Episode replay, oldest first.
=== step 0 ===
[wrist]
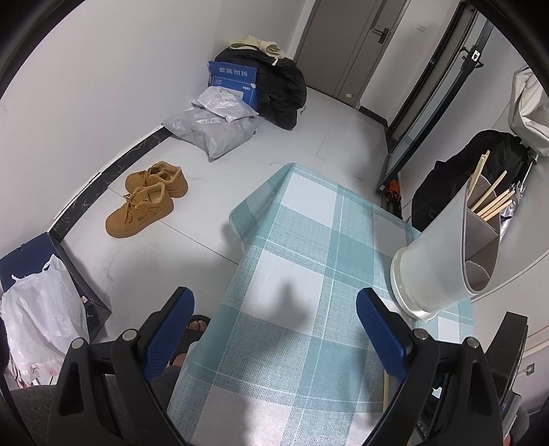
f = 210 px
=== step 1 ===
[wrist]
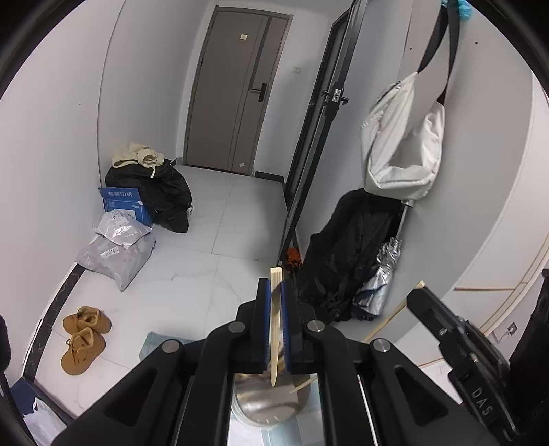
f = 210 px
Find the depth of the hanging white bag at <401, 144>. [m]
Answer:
0.403 m
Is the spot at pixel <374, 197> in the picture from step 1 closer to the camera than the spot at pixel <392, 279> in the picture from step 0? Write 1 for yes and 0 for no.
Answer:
0
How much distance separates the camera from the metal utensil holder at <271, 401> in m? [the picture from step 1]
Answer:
0.237 m
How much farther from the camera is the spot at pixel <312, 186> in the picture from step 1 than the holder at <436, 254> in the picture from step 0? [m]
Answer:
1.069 m
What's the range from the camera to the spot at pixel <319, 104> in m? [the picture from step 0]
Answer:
1.670 m
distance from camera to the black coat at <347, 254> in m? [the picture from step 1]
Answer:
0.477 m
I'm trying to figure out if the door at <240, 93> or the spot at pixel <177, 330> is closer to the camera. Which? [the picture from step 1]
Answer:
the spot at pixel <177, 330>
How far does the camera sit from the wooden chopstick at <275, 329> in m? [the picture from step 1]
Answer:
0.120 m
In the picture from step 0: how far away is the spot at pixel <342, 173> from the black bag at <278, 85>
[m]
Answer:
0.609 m
